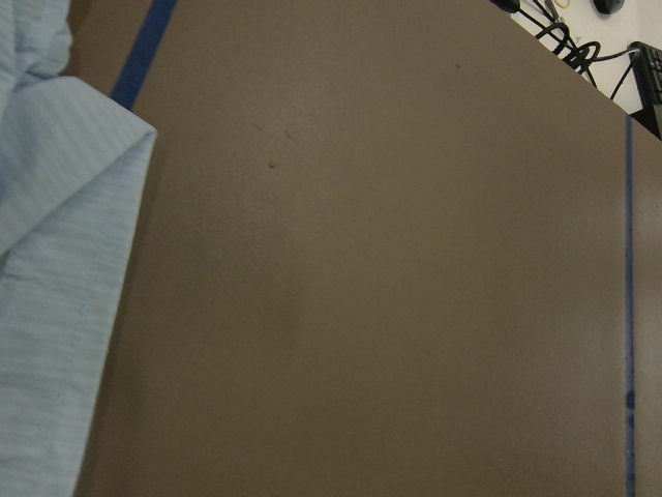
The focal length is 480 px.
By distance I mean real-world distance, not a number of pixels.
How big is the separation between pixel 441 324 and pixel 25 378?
8.17 inches

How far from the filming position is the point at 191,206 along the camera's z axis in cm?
22.0

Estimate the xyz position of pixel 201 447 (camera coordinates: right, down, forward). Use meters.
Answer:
(-0.055, 0.084, 0.201)

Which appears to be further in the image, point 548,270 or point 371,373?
point 548,270

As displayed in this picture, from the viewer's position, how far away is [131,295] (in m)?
0.200

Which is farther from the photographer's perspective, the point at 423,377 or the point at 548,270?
the point at 548,270

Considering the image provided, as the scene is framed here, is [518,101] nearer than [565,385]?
No

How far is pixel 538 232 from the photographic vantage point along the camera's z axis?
350 millimetres

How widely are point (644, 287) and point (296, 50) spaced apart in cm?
35.2

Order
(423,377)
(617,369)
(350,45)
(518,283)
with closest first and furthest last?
(423,377) → (350,45) → (518,283) → (617,369)

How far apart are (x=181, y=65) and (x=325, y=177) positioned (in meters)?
0.091

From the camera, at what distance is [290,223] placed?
9.66 inches

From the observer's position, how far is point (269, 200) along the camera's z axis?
0.242m

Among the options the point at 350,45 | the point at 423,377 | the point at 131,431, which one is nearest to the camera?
the point at 131,431

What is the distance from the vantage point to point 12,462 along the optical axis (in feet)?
0.543

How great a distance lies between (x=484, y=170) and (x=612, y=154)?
0.578ft

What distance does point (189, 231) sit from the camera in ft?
0.715

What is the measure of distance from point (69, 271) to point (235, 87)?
0.395ft

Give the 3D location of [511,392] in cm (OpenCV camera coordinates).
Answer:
(11.3, 9.2, 30.1)

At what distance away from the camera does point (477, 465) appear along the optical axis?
0.275m

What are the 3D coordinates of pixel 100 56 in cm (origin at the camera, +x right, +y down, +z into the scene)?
(-10.3, -8.5, 21.3)

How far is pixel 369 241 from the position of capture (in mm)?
269

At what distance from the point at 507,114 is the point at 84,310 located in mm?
312
